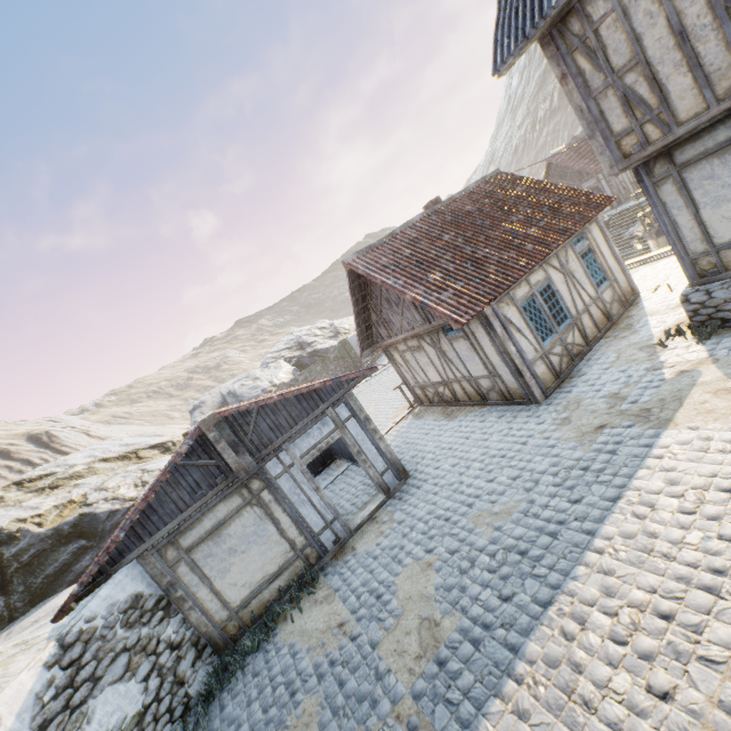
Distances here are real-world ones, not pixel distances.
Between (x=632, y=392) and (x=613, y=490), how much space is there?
9.40 ft

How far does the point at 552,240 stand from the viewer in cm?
1035

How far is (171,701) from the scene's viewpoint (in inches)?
268

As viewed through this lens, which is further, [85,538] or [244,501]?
[85,538]

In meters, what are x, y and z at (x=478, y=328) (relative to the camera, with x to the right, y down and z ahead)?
(2.95, -0.97, 9.59)

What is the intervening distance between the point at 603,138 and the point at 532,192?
5.63 meters

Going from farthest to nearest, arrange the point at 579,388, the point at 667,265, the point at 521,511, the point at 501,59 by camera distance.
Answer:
the point at 667,265, the point at 579,388, the point at 501,59, the point at 521,511

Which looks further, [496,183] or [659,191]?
[496,183]

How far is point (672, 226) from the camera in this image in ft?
24.8

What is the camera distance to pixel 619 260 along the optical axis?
1140 cm

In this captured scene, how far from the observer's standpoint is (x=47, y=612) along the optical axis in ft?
40.4

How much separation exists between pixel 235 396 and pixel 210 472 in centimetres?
2310

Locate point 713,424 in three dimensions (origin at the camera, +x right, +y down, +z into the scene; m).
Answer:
(5.55, 0.94, 5.83)

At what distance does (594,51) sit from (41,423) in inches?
2676

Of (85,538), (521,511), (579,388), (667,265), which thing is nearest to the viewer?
(521,511)

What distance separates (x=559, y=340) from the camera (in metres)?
9.94

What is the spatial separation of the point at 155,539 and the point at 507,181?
1508 cm

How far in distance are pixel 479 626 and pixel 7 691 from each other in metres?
6.93

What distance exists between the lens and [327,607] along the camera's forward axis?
7477 millimetres

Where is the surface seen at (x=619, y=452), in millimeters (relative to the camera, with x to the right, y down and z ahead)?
(4492, 1545, 6461)

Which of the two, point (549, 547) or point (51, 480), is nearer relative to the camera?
point (549, 547)

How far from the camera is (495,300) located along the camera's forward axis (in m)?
9.12

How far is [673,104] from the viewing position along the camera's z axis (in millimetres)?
6148
